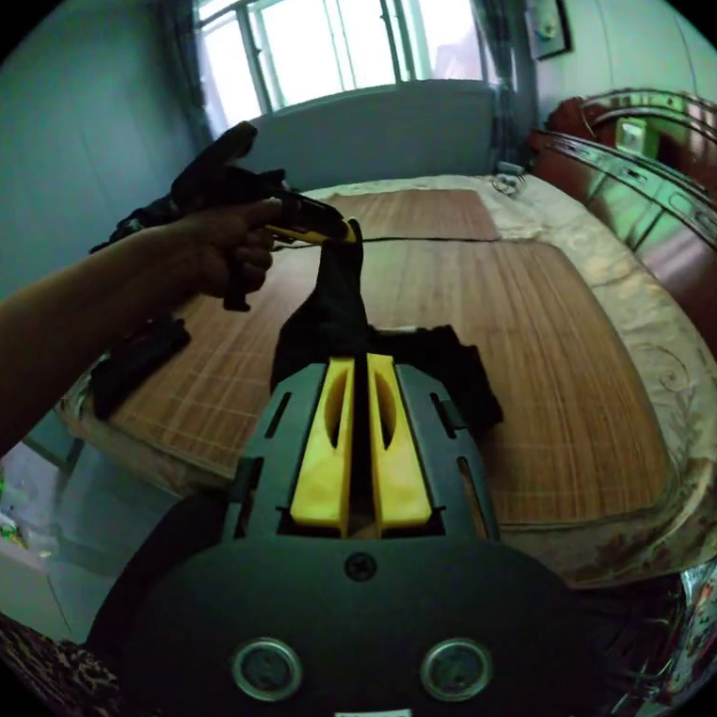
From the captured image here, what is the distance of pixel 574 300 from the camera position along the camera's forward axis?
0.445m

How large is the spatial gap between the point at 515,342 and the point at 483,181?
1.222 meters

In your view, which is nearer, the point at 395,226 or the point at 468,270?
the point at 468,270

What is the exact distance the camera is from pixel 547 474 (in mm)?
250

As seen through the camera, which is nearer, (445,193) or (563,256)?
(563,256)

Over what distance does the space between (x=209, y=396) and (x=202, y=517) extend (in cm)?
22.1

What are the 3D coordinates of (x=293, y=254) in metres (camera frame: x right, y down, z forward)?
(-0.207, -0.330, 0.784)

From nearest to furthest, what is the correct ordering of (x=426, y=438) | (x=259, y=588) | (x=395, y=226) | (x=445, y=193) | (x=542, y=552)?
(x=259, y=588)
(x=426, y=438)
(x=542, y=552)
(x=395, y=226)
(x=445, y=193)

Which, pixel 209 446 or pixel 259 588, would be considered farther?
pixel 209 446

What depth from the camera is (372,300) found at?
0.544 m

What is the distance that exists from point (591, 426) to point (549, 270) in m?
0.431

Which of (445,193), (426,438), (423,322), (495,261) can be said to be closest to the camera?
(426,438)

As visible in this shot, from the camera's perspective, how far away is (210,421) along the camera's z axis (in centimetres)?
40.2

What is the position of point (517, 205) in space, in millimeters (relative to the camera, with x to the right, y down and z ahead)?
(623, -610, 829)

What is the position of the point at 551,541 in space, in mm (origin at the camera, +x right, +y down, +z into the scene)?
(222, 208, 205)

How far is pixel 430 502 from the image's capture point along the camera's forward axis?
61mm

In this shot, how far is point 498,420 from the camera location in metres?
0.298

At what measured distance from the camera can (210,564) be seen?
0.041m

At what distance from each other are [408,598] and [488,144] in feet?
7.333

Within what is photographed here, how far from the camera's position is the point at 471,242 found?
667mm

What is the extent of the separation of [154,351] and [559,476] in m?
0.837

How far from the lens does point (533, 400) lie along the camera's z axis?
325 millimetres

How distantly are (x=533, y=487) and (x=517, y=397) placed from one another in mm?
133
